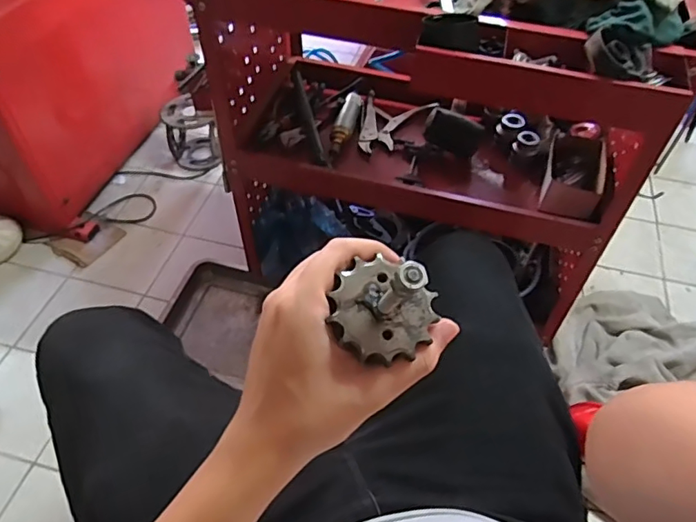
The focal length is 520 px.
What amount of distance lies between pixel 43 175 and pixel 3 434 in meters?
0.545

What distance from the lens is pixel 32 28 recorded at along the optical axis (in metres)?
1.053

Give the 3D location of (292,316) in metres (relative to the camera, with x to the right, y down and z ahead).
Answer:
(-0.027, 0.027, 0.255)

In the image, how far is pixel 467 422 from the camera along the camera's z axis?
48.0 centimetres

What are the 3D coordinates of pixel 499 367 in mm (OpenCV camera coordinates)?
(146, 103, 505)

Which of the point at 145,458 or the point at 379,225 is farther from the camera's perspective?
the point at 379,225

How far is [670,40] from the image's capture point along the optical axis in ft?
1.928

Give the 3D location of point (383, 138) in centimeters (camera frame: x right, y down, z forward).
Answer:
(6.8, -23.4, 99.8)

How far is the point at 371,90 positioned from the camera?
3.533ft

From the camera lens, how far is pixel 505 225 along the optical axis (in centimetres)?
88.5

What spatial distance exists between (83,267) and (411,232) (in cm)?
76.6

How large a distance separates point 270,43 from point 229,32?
0.186 m

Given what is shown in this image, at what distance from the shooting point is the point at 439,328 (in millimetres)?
270

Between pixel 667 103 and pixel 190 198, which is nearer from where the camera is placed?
pixel 667 103

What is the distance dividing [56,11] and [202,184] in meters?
0.490

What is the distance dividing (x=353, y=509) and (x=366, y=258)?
22.6 centimetres

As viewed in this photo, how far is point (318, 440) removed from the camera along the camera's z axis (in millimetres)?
257

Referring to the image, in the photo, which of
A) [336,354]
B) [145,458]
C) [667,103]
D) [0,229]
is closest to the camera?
[336,354]

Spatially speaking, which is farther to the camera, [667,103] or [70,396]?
[667,103]

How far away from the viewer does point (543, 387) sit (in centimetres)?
50.0

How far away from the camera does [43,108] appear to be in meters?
1.142

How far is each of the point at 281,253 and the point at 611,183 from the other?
2.076 ft

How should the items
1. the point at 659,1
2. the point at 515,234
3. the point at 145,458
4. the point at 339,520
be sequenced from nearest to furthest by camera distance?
the point at 339,520 < the point at 145,458 < the point at 659,1 < the point at 515,234
